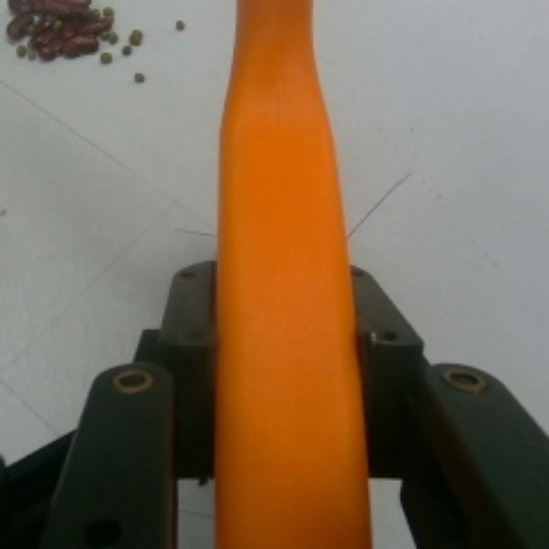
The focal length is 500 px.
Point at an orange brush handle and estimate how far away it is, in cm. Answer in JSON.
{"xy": [289, 458], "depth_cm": 7.1}
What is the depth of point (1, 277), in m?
0.187
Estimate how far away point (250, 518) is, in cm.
6.9
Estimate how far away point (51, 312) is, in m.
0.181
